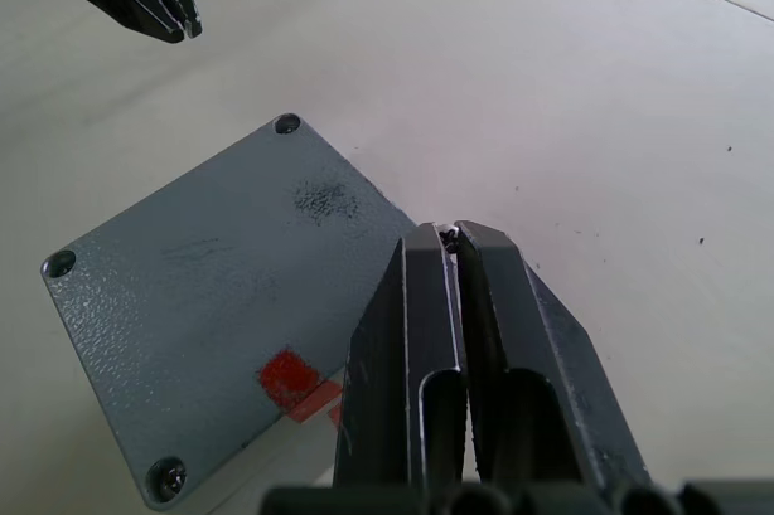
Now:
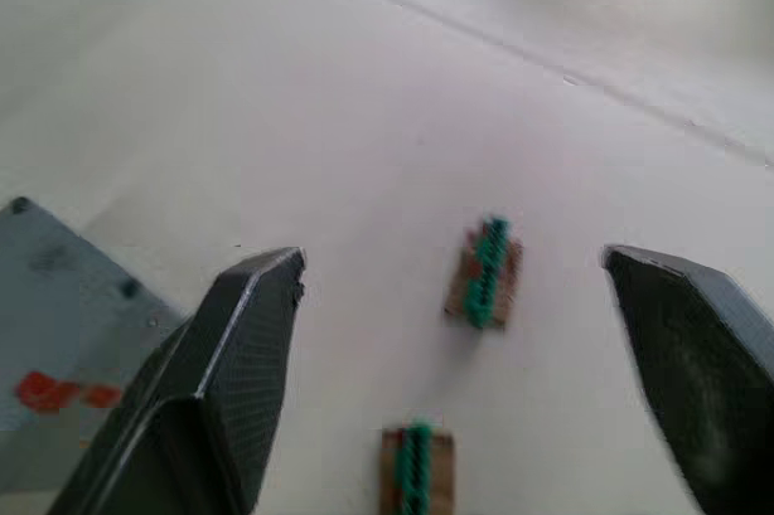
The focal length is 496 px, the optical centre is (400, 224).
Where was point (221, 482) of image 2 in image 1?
on the gripper
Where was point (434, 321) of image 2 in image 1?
out of view
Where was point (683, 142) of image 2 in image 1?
out of view
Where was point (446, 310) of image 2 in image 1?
out of view
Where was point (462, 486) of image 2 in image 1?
out of view
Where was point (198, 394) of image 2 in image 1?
on the gripper
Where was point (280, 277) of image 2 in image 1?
on the gripper
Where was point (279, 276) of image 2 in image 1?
on the gripper
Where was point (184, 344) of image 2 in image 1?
on the gripper
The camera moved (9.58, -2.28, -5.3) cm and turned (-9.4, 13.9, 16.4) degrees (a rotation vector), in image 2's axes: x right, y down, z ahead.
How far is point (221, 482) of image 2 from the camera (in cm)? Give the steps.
Same point in image 1: it moves with the camera, so can't triangulate
Depth by eye ≈ 6.4 cm
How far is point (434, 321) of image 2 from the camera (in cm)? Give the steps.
Same point in image 1: out of view, so can't triangulate
Depth by eye ≈ 19.1 cm
